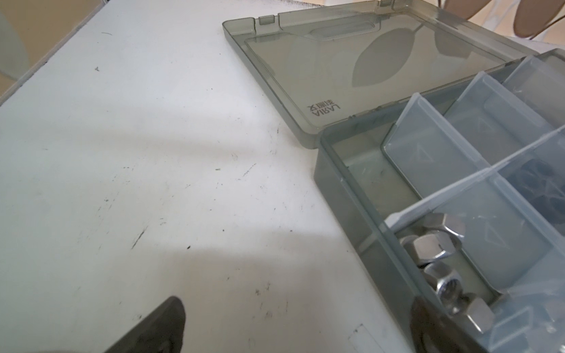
what depth is pixel (242, 286) at
Roughly is fine.
=> 14 cm.
Give the depth of pixel (246, 88) relative to the camera. Roughly is fine.
=> 23 cm.
Determine whether pixel (509, 297) or pixel (394, 64) is closer to the camera.
=> Pixel (509, 297).
Give me the difference in range between pixel (371, 8) and pixel (236, 209), the first being farther. Roughly is fine.
=> 16 cm.
Where along the depth axis is pixel (155, 287), counting from the camera? Roughly is fine.
=> 14 cm.
